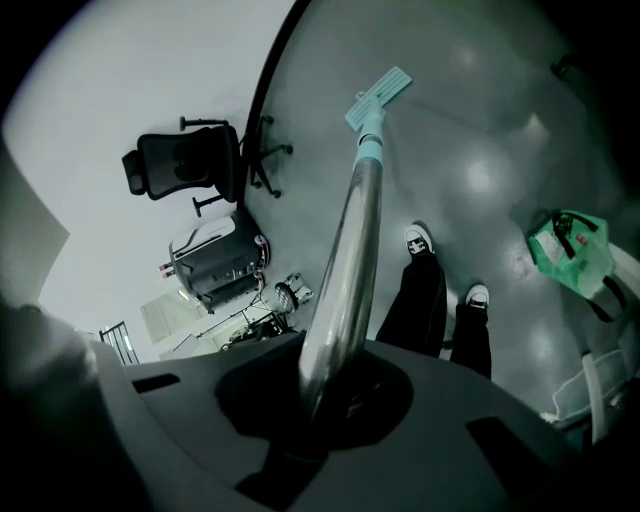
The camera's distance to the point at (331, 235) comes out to 99.6 cm.
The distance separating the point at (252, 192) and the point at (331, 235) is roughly 118.0 cm.
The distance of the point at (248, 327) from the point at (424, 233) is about 318.1 cm.
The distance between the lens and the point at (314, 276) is 132.3 cm.
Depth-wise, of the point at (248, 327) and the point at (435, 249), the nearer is the point at (435, 249).
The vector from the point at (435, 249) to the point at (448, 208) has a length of 18.6 cm.
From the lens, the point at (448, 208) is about 47.9 cm away.
